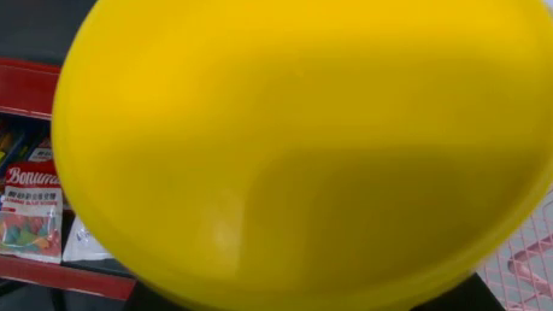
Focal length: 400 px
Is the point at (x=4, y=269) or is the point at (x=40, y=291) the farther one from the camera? point at (x=40, y=291)
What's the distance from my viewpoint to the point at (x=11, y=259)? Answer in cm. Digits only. 60.8
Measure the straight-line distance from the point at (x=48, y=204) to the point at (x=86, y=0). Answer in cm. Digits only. 42.5
